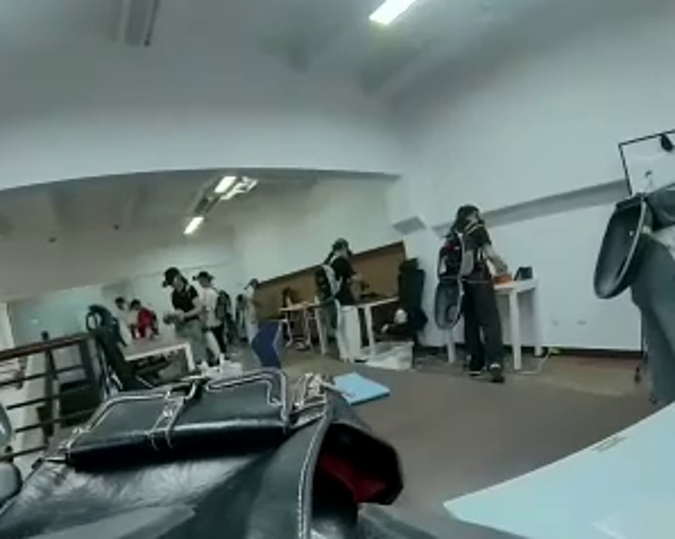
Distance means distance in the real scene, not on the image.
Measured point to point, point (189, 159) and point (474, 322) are 9.1 feet apart.
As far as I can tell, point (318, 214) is 18.2 feet from the camera.
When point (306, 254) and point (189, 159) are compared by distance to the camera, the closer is point (189, 159).
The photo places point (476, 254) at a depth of 9.8 feet.
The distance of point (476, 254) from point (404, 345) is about 3.8 feet.
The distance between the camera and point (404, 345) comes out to 11.5 feet.
